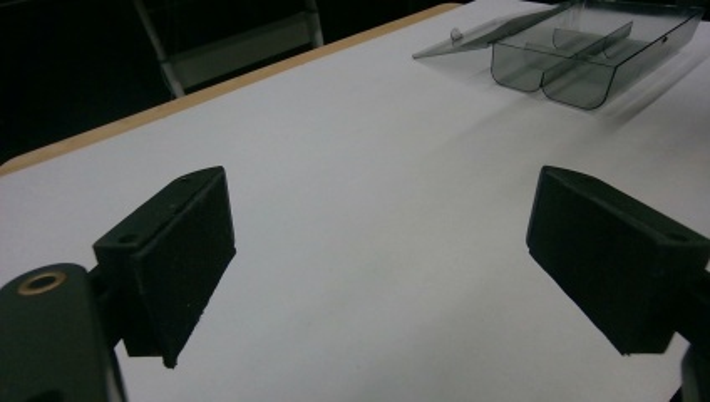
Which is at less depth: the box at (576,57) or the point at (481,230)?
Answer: the point at (481,230)
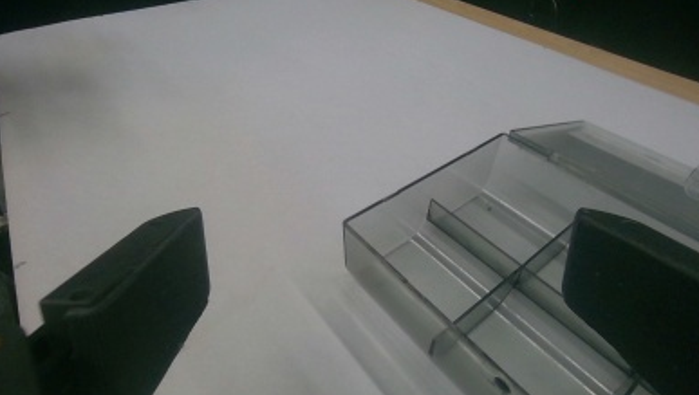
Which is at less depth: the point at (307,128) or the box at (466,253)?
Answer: the box at (466,253)
